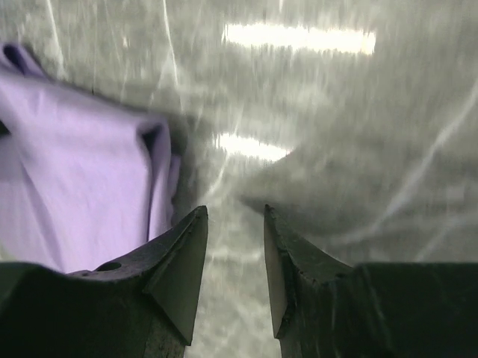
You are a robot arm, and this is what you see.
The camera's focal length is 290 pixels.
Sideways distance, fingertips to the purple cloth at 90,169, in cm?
left 9.4
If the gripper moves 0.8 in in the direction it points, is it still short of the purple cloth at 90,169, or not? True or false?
True.
